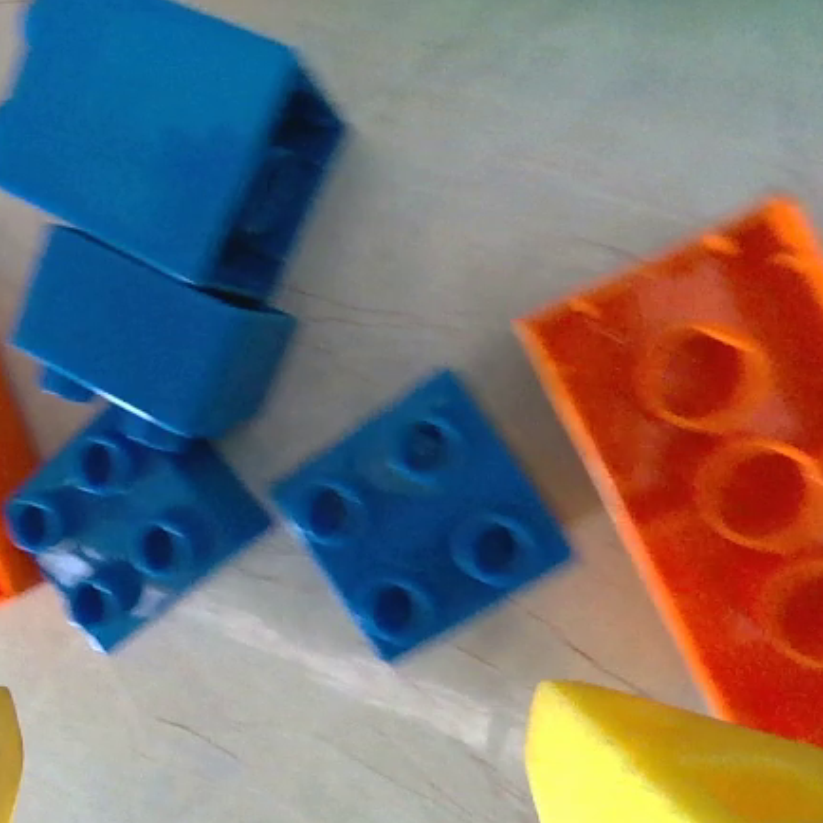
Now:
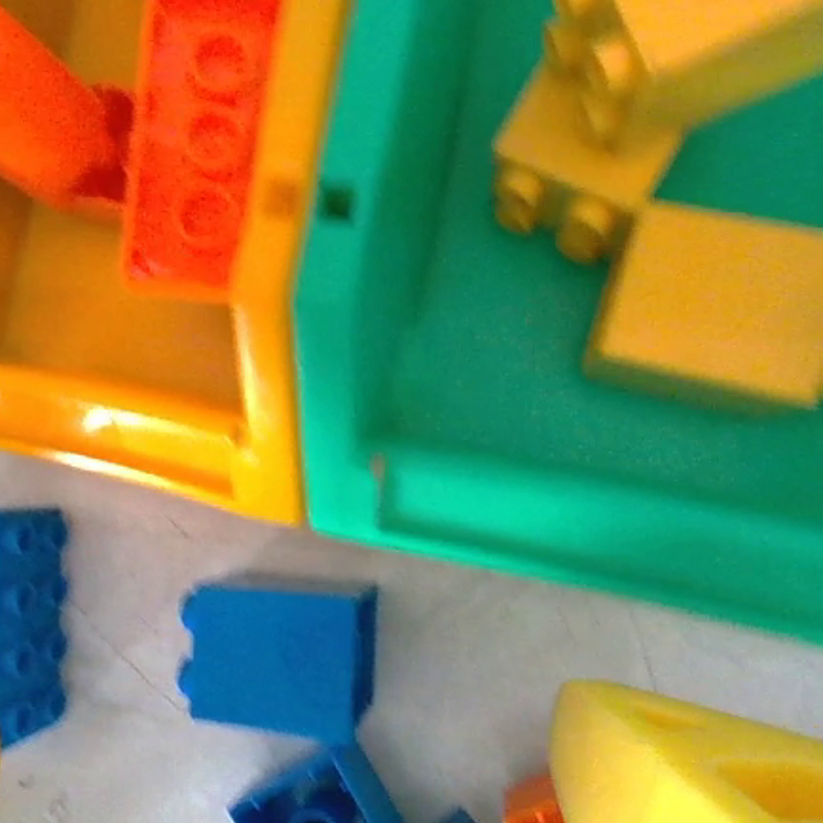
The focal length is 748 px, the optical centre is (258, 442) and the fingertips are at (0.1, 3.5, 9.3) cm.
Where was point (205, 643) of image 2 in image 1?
[38, 65]
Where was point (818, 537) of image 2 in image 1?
out of view
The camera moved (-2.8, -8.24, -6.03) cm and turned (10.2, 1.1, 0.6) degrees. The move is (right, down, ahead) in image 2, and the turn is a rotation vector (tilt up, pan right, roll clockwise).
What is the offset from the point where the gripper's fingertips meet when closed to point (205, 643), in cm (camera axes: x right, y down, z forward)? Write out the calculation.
In image 1: (38, 65)
Lens distortion: small
With the camera's turn undone = (38, 65) rotated by (-10.2, -1.1, -0.6) degrees = (35, 220)
Shift in y = 220 − 643 = -423 px
Pixels from centre = 220 − 442 = -222 px
Depth = (focal length × move down − pixels from centre × move ahead) ÷ shift = (748 × (-8.24) − (-222) × (-6.03)) ÷ (-423) = (-6163.52 − 1338.66) ÷ (-423) = -7502.18 ÷ (-423) = 17.7 cm
Right of the camera = (x − centre x) × depth ÷ focal length = (205 − 258) × 17.7 ÷ 748 = -1.3 cm
Down from the camera = (y − centre y) × depth ÷ focal length = (643 − 442) × 17.7 ÷ 748 = 4.8 cm
From the fingertips = (right, down, depth) − fingertips = (-1.3, 4.8, 17.7) − (0.1, 3.5, 9.3) = (-1.4, 1.3, 8.4) cm
Is that point where the fingertips would close? no
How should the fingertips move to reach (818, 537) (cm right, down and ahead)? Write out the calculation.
In image 1: out of view, so can't triangulate
Depth by eye ≈ 12.5 cm
Right of the camera = (x − centre x) × depth ÷ focal length = (818 − 258) × 12.5 ÷ 748 = 9.4 cm
Down from the camera = (y − centre y) × depth ÷ focal length = (537 − 442) × 12.5 ÷ 748 = 1.6 cm
From the fingertips = (right, down, depth) − fingertips = (9.4, 1.6, 12.5) − (0.1, 3.5, 9.3) = (9.3, -1.9, 3.2) cm
Is that point where the fingertips would close? no
